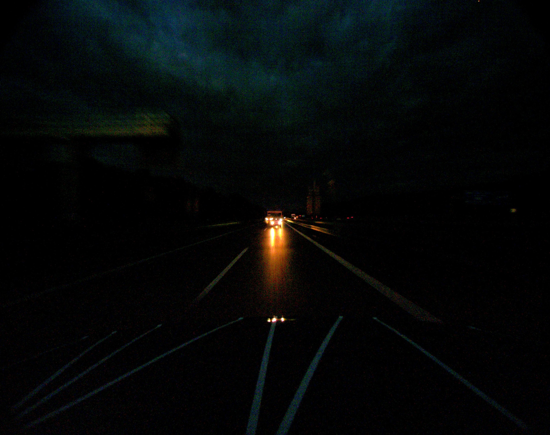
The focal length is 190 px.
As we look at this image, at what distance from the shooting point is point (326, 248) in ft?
32.1

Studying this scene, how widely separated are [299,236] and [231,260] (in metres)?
9.11

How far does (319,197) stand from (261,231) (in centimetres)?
874

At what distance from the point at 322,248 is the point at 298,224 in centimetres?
1748

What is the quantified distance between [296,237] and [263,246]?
462 cm

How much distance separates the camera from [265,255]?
334 inches

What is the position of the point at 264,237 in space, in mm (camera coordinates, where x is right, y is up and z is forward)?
(-937, -1467, 16048)

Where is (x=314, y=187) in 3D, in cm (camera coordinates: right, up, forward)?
(490, 401, 2447)

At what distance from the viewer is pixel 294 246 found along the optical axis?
10.6 meters

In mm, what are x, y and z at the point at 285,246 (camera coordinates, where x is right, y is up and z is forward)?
(539, -1490, 10756)

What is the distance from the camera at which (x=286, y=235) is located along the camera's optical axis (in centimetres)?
1675

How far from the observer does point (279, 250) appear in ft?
30.9

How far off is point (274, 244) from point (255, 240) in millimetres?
3084

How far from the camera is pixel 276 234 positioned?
58.9 ft

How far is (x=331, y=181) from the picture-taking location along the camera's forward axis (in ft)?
44.6

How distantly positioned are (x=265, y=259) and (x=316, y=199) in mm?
18469

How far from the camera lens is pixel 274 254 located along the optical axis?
8.65 meters

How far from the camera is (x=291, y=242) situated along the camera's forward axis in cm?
1251
